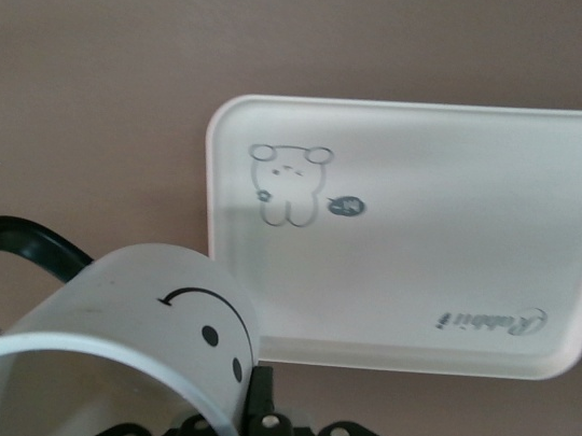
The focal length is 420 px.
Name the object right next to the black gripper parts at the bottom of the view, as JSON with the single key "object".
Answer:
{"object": "white cup"}
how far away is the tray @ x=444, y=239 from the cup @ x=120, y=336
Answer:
Somewhere around 10.9 inches.
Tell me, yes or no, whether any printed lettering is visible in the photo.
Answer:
Yes, some printed lettering is visible.
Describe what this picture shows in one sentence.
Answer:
A white cup with a face drawn on it and a dark handle sits beside a white rectangular tray with a cartoon animal printed on it, on a brownish surface.
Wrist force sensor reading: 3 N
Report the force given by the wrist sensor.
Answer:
The wrist sensor reads 3 N.
